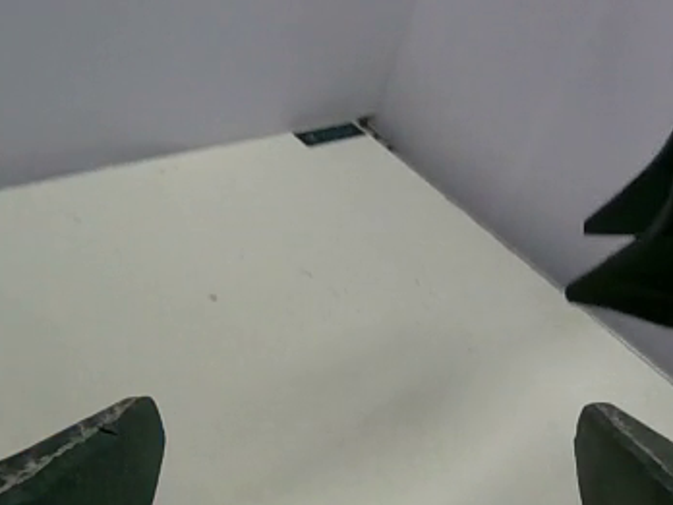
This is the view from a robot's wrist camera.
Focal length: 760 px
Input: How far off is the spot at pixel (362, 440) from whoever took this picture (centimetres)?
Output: 65.5 centimetres or so.
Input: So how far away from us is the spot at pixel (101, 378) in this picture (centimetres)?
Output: It's 63.3 centimetres away.
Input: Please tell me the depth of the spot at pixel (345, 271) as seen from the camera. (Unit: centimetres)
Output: I'd say 82.7 centimetres.
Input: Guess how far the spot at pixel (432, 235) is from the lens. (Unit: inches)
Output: Somewhere near 36.5 inches.
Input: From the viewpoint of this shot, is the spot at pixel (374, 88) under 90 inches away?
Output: yep
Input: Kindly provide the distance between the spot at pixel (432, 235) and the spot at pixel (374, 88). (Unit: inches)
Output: Straight line: 10.7 inches.
